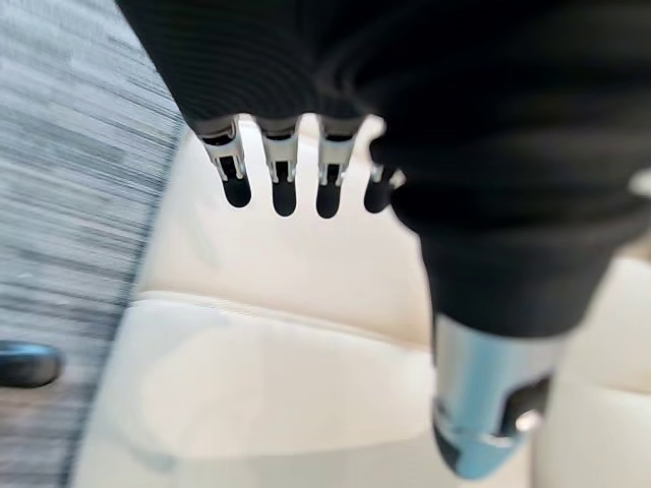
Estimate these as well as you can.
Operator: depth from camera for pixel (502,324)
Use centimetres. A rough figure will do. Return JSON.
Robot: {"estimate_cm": 6}
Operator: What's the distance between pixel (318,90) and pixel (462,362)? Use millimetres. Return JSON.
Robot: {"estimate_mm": 65}
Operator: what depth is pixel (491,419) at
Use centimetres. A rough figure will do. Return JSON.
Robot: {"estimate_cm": 7}
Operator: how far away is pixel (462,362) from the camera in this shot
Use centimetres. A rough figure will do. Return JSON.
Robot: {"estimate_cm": 6}
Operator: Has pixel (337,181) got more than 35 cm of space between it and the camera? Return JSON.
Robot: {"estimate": false}
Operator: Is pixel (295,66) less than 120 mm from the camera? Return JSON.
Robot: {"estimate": true}
